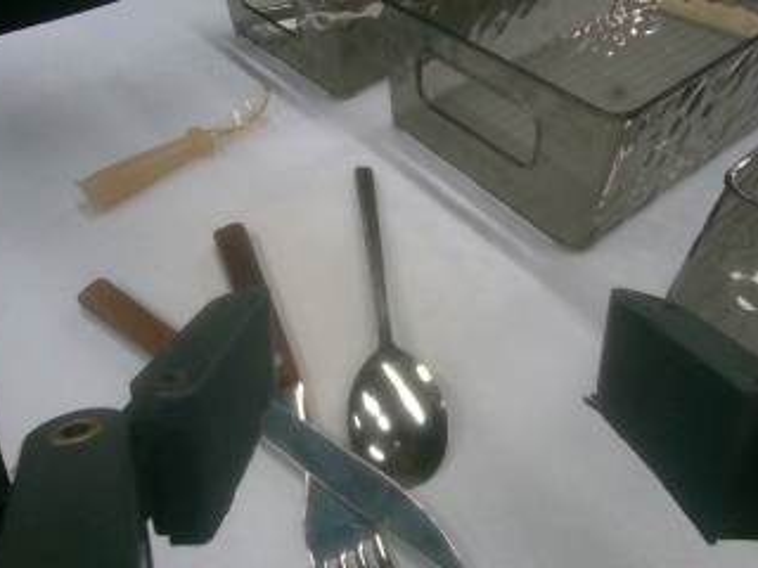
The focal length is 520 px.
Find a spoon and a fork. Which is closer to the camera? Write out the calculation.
Spoon: pixel (117, 183), depth ≈ 28.9 cm
Fork: pixel (344, 538), depth ≈ 17.3 cm
Compare the depths: 17.3 < 28.9
Closer: fork
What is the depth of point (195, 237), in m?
0.27
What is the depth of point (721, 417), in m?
0.07
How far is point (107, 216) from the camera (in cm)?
28.4
